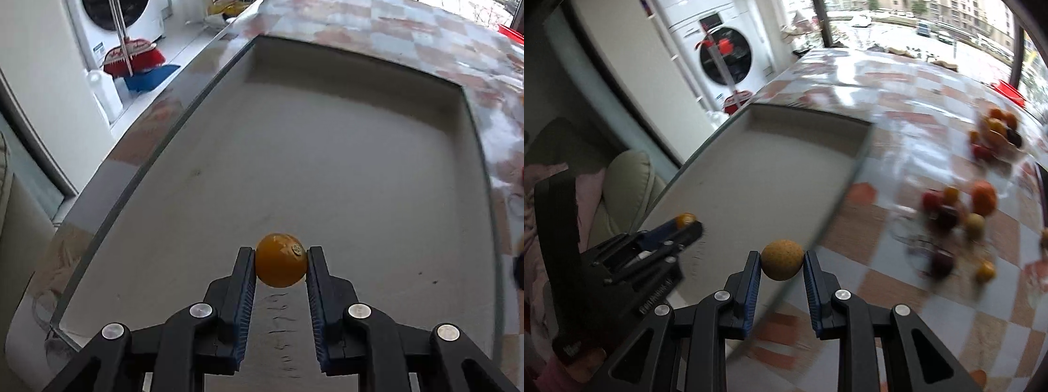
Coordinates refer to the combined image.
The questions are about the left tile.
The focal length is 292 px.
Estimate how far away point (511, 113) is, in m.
0.269
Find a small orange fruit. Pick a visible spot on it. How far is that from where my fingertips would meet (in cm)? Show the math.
Where the fingertips would meet: pixel (279, 256), depth ≈ 13.1 cm
Small orange fruit: pixel (281, 259), depth ≈ 11.1 cm
Ahead = object depth - fingertip depth = 11.1 - 13.1 = -2.0 cm
Right of the fingertips ≈ 0.1 cm
Down from the fingertips ≈ -0.4 cm
Distance = sqrt(ahead^2 + right^2 + down^2) = sqrt((-2.0)^2 + 0.1^2 + (-0.4)^2) = 2.0 cm
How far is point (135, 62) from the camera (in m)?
1.055
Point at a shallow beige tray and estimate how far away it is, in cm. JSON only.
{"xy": [475, 123], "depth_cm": 19.3}
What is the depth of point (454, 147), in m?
0.214
